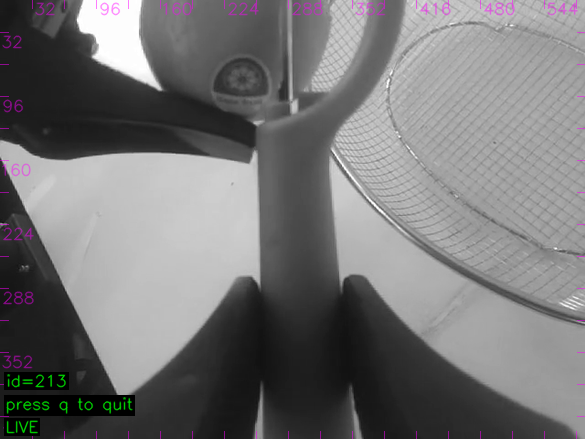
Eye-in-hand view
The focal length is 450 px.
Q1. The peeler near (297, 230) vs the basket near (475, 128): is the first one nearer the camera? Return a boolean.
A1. True

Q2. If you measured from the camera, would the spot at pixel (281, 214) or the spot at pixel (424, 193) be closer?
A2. The spot at pixel (281, 214)

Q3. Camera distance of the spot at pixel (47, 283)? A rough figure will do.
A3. 0.43 metres

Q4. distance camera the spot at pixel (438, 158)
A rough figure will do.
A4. 0.32 metres

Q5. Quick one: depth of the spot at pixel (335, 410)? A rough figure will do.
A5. 0.10 metres

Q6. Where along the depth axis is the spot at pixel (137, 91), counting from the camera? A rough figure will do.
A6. 0.12 metres

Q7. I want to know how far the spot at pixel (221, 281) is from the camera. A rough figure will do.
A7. 0.36 metres

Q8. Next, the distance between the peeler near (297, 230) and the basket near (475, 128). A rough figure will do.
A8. 0.25 metres

